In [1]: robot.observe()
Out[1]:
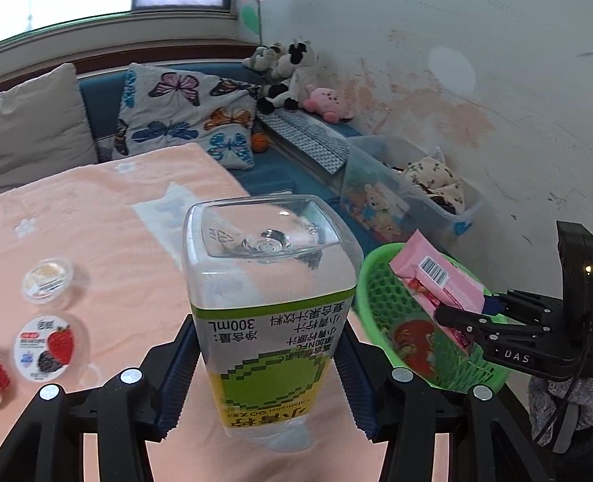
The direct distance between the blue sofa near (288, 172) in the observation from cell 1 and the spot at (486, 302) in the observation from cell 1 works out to 996 mm.
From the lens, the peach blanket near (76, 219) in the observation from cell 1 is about 327 mm away.
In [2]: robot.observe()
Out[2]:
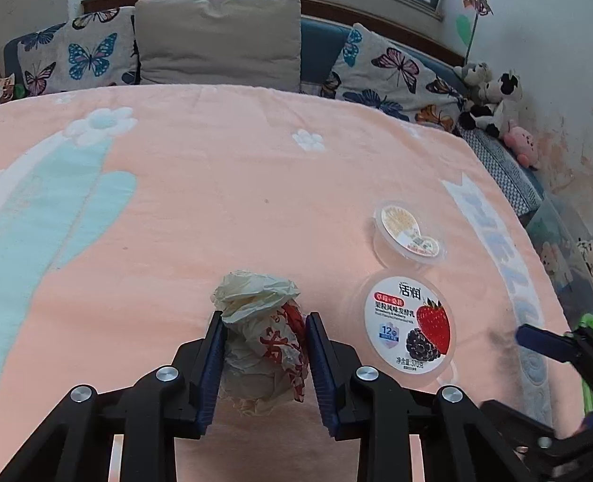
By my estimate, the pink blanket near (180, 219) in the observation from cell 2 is 215 mm from the camera.
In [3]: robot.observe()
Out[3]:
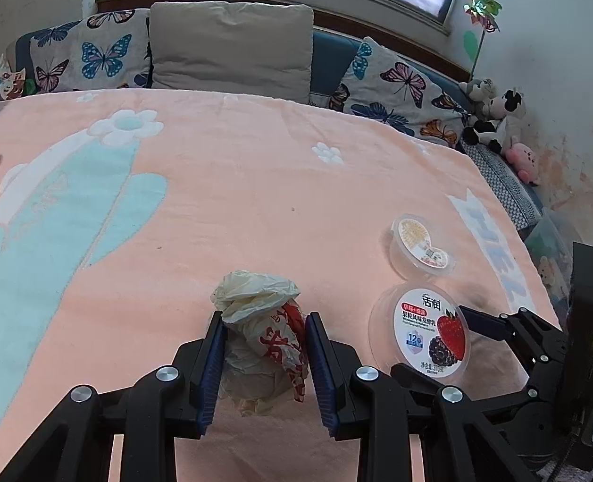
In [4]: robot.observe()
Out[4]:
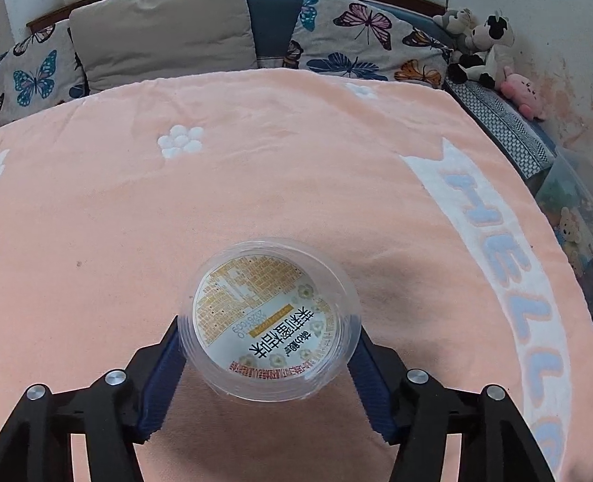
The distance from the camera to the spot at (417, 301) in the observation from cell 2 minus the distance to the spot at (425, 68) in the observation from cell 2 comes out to -761 mm.
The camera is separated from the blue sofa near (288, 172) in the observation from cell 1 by 1150 mm.
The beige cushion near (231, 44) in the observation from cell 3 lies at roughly 808 mm from the camera.
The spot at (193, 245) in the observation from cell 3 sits 216 mm from the camera.
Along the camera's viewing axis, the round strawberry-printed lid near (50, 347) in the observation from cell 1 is 182 mm out.
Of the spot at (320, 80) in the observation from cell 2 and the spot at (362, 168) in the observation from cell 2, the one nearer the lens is the spot at (362, 168) in the observation from cell 2.
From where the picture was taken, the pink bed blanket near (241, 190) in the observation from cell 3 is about 268 mm away.
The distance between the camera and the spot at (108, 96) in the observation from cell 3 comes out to 335 mm.
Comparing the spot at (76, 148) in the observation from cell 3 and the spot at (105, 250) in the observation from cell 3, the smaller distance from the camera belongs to the spot at (105, 250) in the observation from cell 3.
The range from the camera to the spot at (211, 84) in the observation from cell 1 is 1053 mm.
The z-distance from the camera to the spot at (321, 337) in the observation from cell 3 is 99 mm.
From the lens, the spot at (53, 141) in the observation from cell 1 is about 729 mm away.
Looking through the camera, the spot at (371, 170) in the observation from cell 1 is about 845 mm away.
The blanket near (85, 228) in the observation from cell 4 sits 152 mm from the camera.
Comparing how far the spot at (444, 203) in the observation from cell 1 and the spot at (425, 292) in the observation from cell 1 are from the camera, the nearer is the spot at (425, 292) in the observation from cell 1.
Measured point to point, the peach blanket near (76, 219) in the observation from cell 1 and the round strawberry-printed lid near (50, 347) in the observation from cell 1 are 216 mm apart.
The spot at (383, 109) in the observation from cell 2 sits 987 mm from the camera.
